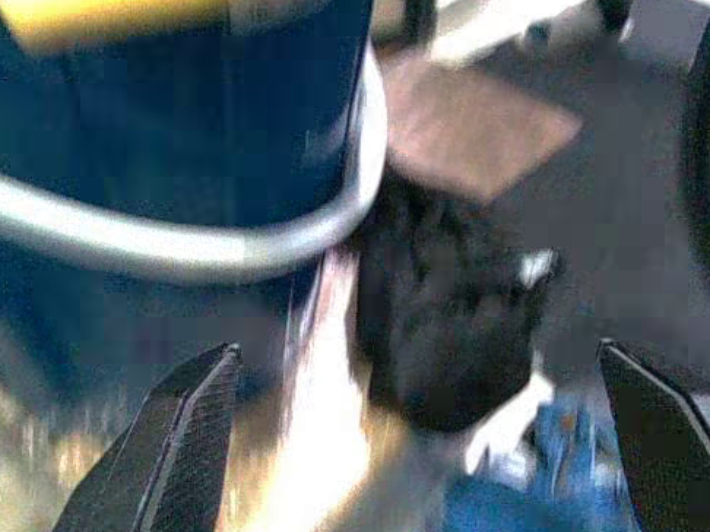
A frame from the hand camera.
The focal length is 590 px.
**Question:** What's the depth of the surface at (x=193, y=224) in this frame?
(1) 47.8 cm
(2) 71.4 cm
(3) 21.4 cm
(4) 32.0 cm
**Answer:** (3) 21.4 cm

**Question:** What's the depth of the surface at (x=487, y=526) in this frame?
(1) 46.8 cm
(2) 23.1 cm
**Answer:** (1) 46.8 cm

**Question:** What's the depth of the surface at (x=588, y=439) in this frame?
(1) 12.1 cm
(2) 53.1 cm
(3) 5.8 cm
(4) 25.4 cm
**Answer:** (2) 53.1 cm

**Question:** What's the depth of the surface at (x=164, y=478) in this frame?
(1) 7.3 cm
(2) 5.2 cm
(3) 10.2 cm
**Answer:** (1) 7.3 cm

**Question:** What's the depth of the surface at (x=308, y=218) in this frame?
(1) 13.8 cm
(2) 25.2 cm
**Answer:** (2) 25.2 cm

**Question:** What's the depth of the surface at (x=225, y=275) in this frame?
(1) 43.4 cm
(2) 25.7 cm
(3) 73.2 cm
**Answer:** (2) 25.7 cm

